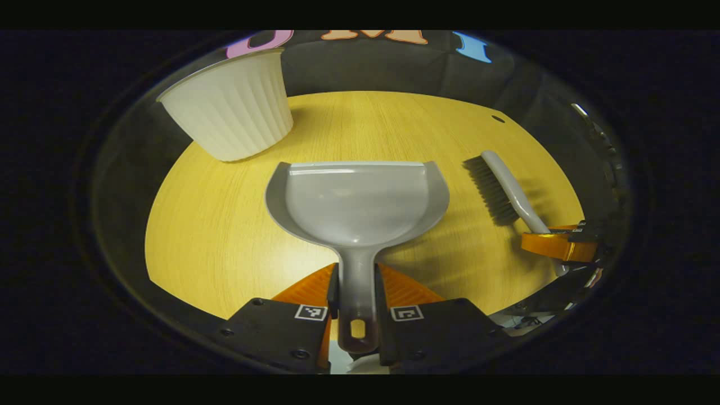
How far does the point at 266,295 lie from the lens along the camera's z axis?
13.9 cm

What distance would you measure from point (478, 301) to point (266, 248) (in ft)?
0.764

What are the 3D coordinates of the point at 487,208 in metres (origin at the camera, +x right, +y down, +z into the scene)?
(0.168, 0.005, 0.192)

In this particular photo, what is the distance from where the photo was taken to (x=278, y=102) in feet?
0.654

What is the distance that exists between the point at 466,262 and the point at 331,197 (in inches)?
6.31

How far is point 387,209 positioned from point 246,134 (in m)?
0.222

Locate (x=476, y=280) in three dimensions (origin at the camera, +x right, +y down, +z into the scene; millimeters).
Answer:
(122, 88, 143)

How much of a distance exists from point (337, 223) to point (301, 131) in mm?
210

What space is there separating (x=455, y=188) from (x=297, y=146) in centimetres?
23.4

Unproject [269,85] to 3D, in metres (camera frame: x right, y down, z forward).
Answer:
(-0.116, -0.176, 0.160)

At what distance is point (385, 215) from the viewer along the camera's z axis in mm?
168

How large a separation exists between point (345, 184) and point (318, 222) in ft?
0.169

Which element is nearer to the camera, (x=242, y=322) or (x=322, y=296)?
(x=242, y=322)

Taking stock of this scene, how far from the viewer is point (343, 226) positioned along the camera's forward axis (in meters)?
0.162

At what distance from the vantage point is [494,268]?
0.147 m

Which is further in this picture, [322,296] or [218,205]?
[218,205]

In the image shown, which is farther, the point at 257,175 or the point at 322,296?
the point at 257,175

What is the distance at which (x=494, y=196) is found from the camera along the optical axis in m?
0.192

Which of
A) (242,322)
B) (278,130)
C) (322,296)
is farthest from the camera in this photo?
(278,130)

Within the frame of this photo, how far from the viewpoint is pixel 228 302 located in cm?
12.9

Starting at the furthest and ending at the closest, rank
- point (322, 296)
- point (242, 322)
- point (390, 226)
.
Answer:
point (390, 226)
point (322, 296)
point (242, 322)

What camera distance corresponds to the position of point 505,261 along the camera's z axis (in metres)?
0.149

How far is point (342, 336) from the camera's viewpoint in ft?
0.268
